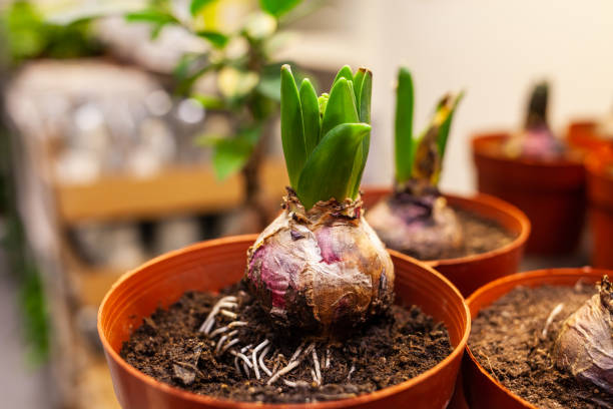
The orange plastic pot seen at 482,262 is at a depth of 53.9 cm.
